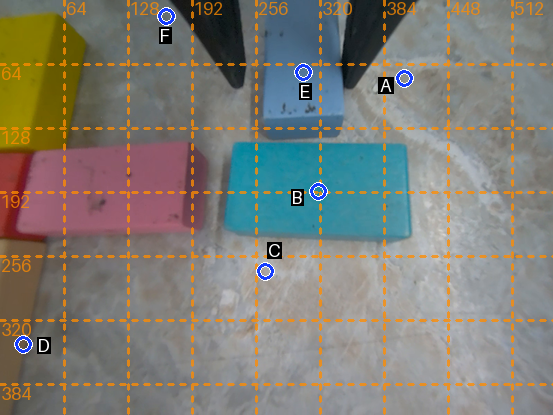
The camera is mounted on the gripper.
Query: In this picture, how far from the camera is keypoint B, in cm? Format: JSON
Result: {"value_cm": 7.6}
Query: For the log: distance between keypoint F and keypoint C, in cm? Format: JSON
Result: {"value_cm": 13.1}
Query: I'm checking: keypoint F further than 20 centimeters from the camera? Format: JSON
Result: {"value": false}
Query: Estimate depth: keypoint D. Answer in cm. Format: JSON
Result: {"value_cm": 9.3}
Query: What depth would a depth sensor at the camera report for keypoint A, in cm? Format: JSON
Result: {"value_cm": 9.6}
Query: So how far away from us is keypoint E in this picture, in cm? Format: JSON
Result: {"value_cm": 8.5}
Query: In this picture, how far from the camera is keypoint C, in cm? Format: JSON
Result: {"value_cm": 8.7}
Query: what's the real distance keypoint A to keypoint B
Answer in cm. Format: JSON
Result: {"value_cm": 6.5}
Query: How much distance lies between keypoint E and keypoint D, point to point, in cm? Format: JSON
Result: {"value_cm": 14.0}
